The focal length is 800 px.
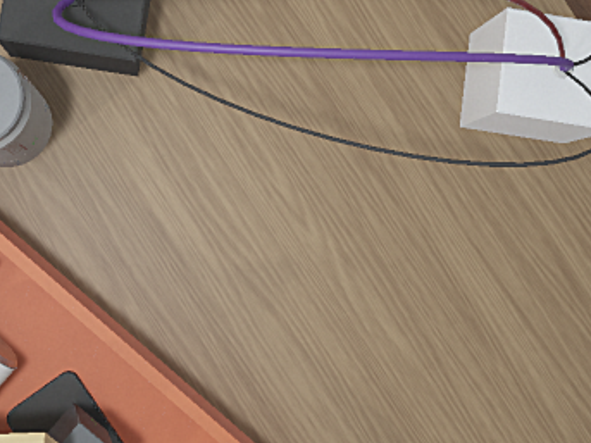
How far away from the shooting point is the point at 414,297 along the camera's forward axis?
0.81m

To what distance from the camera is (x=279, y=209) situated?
30.98 inches

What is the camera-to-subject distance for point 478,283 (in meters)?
0.82

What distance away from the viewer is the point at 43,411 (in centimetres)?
73.6

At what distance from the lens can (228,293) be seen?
0.78 metres

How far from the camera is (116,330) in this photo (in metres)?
0.71

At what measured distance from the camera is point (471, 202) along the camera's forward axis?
2.683 ft

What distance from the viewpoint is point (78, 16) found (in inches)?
27.24

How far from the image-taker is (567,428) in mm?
826
